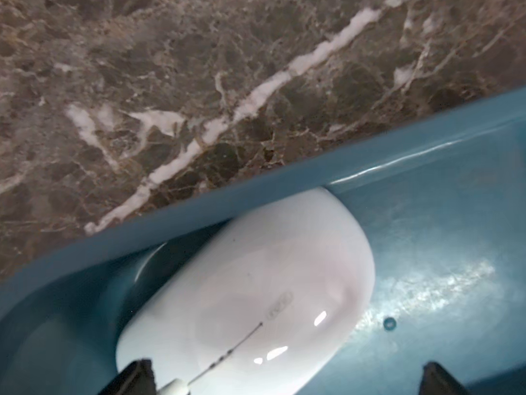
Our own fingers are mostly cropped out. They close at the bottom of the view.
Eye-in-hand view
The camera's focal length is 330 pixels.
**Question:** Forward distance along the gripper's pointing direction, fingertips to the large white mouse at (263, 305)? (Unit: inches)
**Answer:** 0.7 inches

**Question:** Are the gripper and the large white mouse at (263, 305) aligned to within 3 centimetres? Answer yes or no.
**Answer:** Yes

